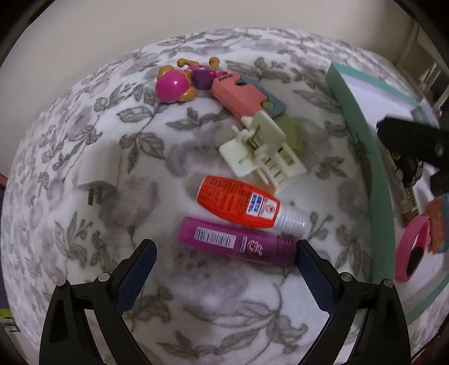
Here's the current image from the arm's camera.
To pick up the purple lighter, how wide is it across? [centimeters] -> ~1.9cm
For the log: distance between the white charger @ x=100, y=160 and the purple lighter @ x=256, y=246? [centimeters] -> ~14.5cm
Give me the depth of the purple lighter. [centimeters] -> ~10.7cm
